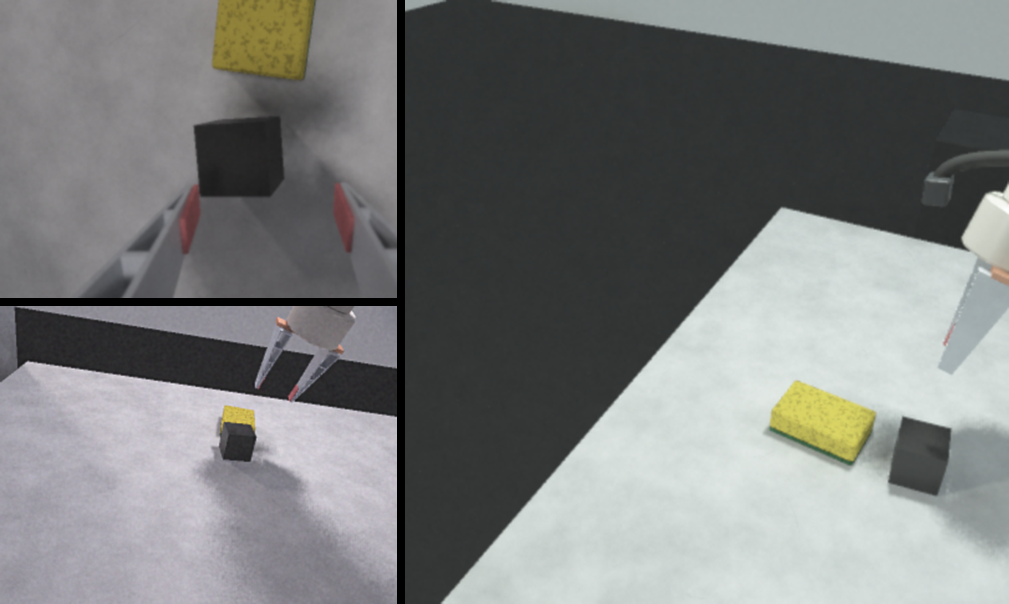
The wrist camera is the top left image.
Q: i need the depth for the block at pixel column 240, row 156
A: I'd estimate 224 mm.
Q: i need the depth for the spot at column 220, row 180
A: I'd estimate 233 mm.
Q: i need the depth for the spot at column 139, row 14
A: I'd estimate 293 mm.
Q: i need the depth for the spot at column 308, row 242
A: I'd estimate 264 mm.
